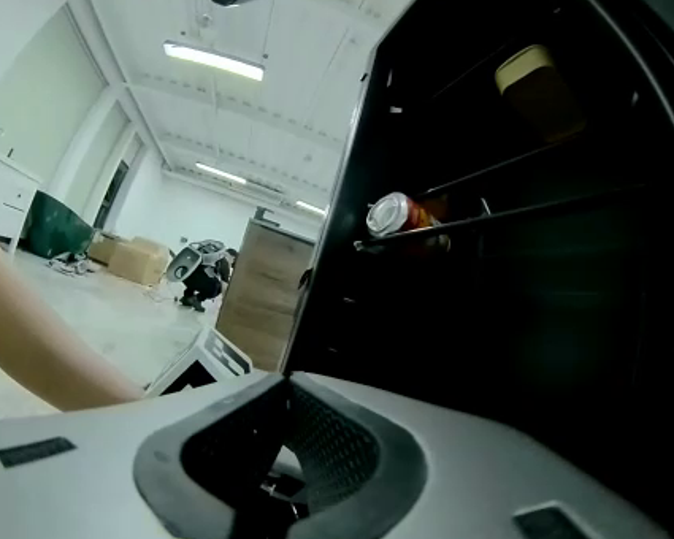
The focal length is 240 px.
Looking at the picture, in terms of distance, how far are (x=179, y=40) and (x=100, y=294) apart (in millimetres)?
3033

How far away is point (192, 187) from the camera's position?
14.937 feet

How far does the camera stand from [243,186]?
16.195 ft

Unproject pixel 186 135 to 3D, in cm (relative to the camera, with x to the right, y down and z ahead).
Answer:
(-295.0, -271.5, 384.3)

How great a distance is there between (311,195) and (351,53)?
330.2 cm

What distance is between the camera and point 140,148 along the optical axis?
12.086 feet

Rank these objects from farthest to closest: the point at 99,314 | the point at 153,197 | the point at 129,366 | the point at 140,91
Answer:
the point at 153,197
the point at 140,91
the point at 99,314
the point at 129,366

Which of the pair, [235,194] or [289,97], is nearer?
[289,97]

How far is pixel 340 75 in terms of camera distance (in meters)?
2.30

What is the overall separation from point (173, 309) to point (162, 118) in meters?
3.80

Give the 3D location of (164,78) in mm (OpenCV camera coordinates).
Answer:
(-2462, -2874, 2398)

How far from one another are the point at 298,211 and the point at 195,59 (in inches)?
145.74

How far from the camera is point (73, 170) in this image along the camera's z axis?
6.541 ft

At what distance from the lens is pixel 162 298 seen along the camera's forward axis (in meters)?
2.43

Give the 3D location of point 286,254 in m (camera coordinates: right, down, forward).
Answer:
(-0.206, -0.061, 0.972)

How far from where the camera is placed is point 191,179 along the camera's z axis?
4509mm

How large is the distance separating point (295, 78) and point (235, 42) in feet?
2.75

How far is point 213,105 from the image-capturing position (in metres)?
2.78

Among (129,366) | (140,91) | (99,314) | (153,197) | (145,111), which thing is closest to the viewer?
(129,366)

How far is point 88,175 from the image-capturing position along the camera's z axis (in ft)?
8.17

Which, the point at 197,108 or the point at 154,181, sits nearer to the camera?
the point at 197,108

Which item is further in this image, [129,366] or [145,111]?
[145,111]

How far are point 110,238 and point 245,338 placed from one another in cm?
387.3
